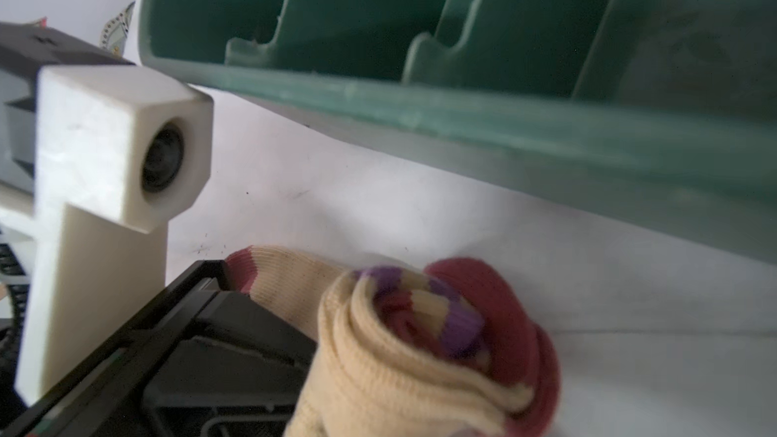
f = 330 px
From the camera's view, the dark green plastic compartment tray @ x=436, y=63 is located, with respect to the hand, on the right.
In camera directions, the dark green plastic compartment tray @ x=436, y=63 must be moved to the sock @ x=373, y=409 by 11 mm to the left, 59 mm down and 8 mm forward.
